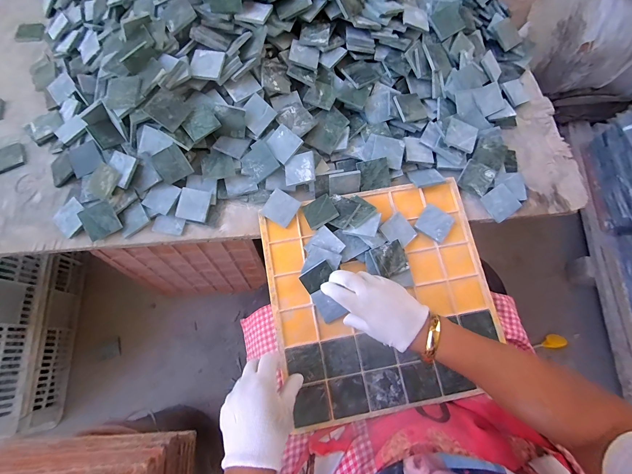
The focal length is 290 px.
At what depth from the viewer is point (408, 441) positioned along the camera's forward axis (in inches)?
13.25

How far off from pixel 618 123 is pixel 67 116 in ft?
4.794

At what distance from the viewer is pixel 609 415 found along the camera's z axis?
27.0cm

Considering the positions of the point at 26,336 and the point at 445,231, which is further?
the point at 26,336

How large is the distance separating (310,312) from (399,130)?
0.345 meters

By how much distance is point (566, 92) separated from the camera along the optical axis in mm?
917

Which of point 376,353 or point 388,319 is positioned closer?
point 388,319

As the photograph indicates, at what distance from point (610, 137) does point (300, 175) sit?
3.631 feet

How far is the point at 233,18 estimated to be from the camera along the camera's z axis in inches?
18.06

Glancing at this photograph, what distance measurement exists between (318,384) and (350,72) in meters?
0.497

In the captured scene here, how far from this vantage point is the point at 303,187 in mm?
488

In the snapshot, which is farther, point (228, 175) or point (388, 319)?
point (228, 175)

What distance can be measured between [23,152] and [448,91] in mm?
748

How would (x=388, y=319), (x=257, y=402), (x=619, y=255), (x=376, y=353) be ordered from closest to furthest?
1. (x=257, y=402)
2. (x=388, y=319)
3. (x=376, y=353)
4. (x=619, y=255)

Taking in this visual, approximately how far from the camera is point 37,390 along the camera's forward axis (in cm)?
69.8

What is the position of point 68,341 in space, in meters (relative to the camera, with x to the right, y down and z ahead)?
(-0.697, 0.296, 0.818)

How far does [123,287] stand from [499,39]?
1.145m

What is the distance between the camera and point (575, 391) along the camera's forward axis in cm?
28.4

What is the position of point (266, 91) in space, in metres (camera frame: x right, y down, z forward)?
(-0.082, -0.240, 0.478)

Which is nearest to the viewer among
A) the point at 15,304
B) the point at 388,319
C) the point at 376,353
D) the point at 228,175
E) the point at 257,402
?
the point at 257,402

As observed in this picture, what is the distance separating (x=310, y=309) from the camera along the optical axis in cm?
43.3

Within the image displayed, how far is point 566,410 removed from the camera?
0.287m

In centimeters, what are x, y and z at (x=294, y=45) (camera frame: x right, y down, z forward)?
(-3.6, -31.8, 48.3)
